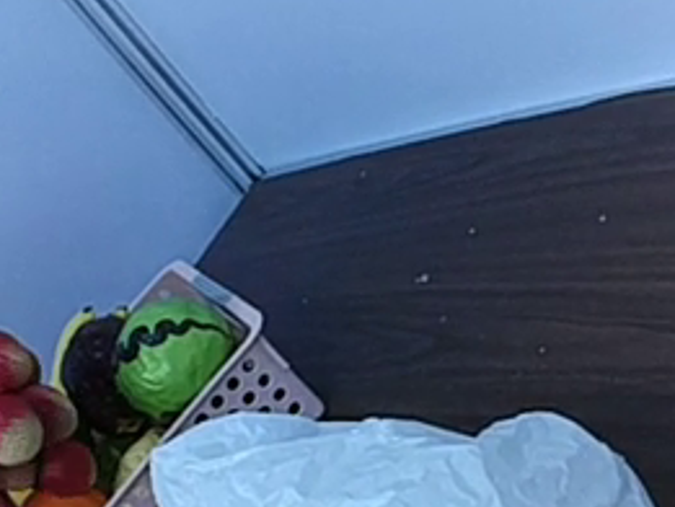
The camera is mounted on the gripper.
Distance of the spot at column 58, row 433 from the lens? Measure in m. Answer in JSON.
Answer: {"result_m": 0.50}
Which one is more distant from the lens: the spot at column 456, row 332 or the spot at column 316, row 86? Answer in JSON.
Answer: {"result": "spot at column 316, row 86"}
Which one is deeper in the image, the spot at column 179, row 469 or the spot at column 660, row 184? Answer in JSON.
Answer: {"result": "spot at column 660, row 184"}
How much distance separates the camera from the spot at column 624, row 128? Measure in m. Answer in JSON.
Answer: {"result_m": 0.60}
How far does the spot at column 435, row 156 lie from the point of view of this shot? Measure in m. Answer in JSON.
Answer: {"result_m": 0.74}
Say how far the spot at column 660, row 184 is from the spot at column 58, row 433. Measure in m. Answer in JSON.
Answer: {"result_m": 0.40}
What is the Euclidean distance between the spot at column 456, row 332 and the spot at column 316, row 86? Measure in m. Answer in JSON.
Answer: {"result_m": 0.38}
